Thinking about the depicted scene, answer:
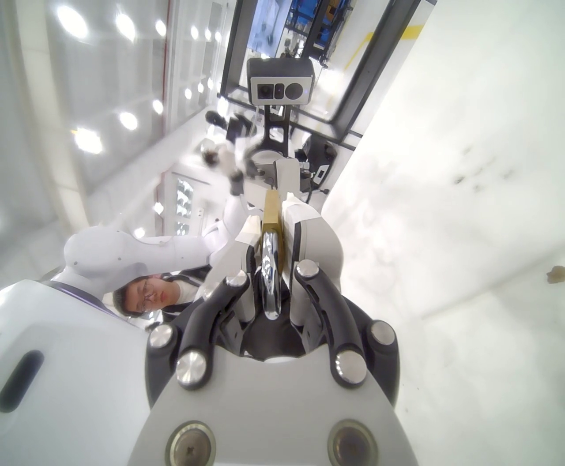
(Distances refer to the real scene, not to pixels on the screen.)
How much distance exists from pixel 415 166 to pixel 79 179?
3845mm

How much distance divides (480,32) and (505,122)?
0.498ft

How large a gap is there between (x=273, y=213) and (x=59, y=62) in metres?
3.71

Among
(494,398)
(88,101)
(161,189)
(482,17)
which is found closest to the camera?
(494,398)

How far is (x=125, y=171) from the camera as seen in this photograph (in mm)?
3884

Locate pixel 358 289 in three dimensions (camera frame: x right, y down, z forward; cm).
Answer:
(12.6, 10.1, 33.8)

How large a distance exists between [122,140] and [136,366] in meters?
4.43

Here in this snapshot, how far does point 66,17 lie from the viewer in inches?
76.79

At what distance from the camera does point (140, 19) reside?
2.85 meters

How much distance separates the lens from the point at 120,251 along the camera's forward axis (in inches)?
17.09

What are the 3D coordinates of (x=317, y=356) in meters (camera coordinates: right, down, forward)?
(0.012, 0.039, 0.063)

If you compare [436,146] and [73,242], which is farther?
[73,242]

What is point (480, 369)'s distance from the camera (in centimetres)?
15.2

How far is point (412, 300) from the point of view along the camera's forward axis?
0.764ft

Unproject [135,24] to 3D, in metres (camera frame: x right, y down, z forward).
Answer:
(-2.097, -2.964, 2.826)

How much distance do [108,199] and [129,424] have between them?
429.0cm

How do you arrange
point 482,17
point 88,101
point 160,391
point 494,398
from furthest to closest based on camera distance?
1. point 88,101
2. point 482,17
3. point 494,398
4. point 160,391

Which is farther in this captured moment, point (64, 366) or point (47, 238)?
point (47, 238)

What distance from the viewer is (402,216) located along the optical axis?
0.28 meters

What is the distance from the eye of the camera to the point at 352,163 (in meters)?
0.49

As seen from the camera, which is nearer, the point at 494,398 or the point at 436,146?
the point at 494,398

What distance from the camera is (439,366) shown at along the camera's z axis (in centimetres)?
18.4

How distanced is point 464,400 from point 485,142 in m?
0.23
